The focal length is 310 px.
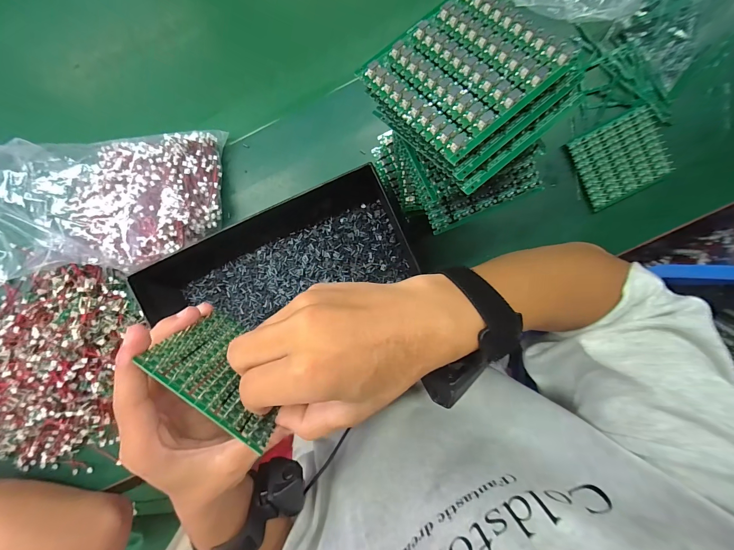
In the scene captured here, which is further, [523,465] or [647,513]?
[523,465]

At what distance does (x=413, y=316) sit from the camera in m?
0.169

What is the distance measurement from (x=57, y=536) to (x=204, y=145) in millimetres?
444

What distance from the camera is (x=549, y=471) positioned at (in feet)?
0.751

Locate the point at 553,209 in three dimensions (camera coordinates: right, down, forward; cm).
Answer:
(20.9, -7.3, 34.5)

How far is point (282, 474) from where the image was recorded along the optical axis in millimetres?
272

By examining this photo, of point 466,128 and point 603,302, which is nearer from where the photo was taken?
point 466,128

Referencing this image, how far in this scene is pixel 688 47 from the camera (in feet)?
1.040

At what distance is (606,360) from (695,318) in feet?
0.214

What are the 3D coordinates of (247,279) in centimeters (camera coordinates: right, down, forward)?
(-11.8, 0.4, 30.4)

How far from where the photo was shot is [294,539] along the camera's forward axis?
28.3 cm

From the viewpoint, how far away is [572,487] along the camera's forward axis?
0.210 m

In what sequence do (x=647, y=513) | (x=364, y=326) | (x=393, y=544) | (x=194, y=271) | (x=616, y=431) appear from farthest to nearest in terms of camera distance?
1. (x=194, y=271)
2. (x=393, y=544)
3. (x=616, y=431)
4. (x=647, y=513)
5. (x=364, y=326)

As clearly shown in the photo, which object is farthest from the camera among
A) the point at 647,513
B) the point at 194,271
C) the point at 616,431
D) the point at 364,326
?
the point at 194,271

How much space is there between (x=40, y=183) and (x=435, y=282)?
1.142ft

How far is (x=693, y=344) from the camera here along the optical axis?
222 millimetres

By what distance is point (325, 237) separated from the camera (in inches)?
11.94

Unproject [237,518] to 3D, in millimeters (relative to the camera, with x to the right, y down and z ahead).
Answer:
(-106, 200, 253)

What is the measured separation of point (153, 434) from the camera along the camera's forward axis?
0.597ft

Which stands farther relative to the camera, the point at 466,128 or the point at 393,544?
the point at 393,544

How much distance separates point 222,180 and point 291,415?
267 millimetres

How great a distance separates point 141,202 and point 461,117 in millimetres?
297

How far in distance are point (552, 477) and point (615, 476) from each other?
0.137 feet
